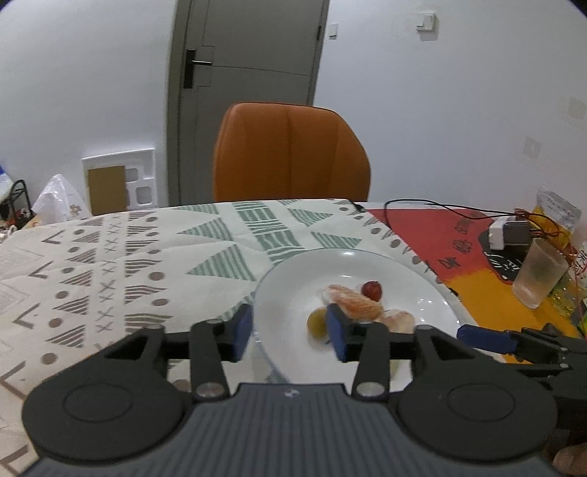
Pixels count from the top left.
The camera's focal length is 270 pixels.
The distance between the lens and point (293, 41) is 1296 millimetres.
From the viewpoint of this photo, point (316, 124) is 736 millimetres away.
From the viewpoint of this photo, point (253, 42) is 1224 millimetres away.
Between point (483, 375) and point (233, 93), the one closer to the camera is point (483, 375).
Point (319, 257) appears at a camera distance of 302 millimetres.
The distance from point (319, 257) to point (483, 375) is 250 millimetres.
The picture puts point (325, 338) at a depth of 246 millimetres.
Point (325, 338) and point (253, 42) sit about 1597 millimetres from each other.
